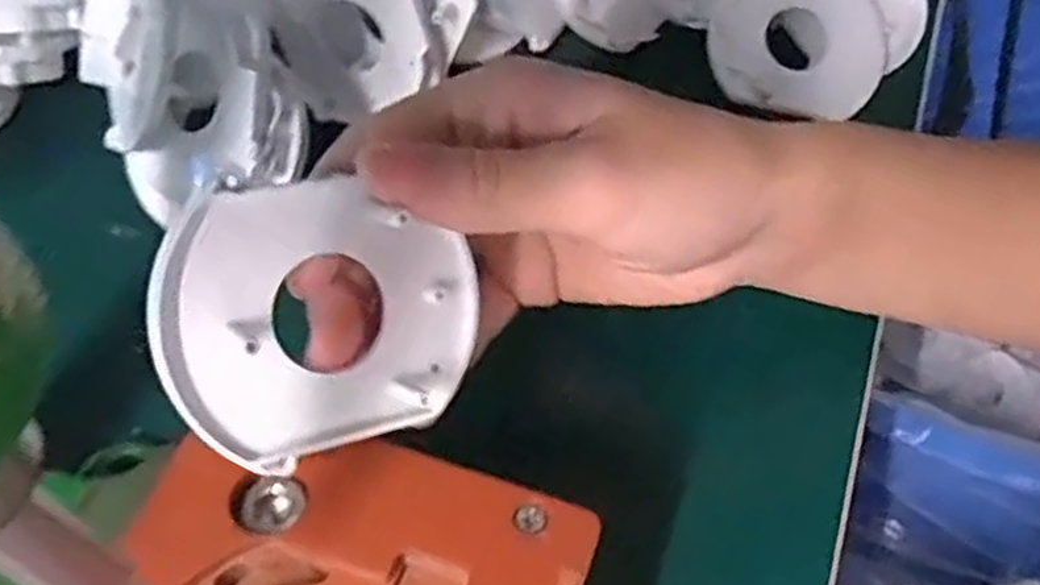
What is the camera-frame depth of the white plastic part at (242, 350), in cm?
19.7
